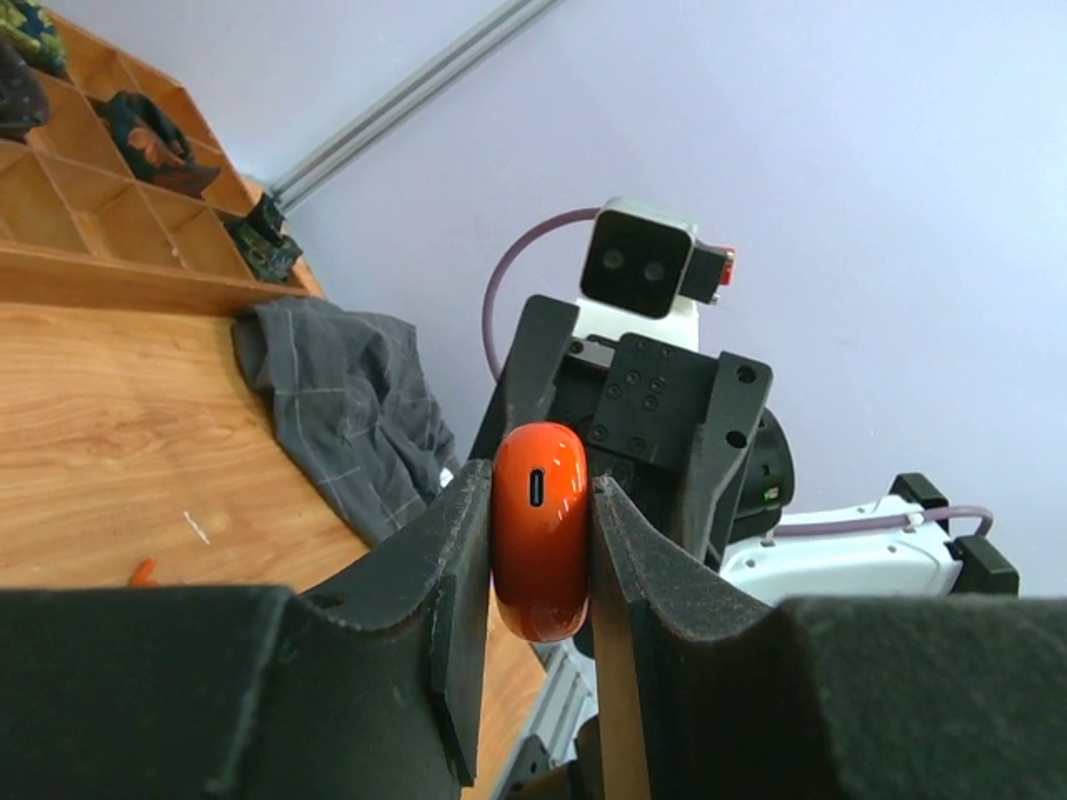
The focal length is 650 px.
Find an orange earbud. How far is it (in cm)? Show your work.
Pixel: (539, 542)
Edges: (539, 424), (539, 640)
Span in the image = 640 - 424 = 216 px
Physical span: about 4.4 cm
Distance from the camera = focal length * physical span / span in the image = 650 * 4.4 / 216 = 13.2 cm
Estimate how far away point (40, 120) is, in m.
0.401
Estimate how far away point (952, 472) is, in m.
0.762
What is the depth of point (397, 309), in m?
0.896
